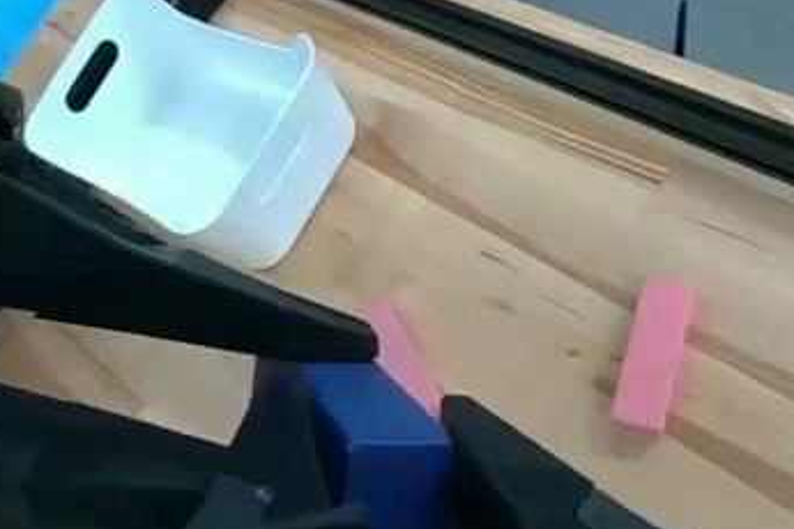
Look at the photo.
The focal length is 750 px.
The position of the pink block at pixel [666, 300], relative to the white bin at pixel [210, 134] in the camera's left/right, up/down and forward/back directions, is 260 millimeters right, 119 millimeters down and 171 millimeters back.
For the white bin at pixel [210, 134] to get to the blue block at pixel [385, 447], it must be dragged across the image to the right.
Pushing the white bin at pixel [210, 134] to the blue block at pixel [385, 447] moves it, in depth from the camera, closer
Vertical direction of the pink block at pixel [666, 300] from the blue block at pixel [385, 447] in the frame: up
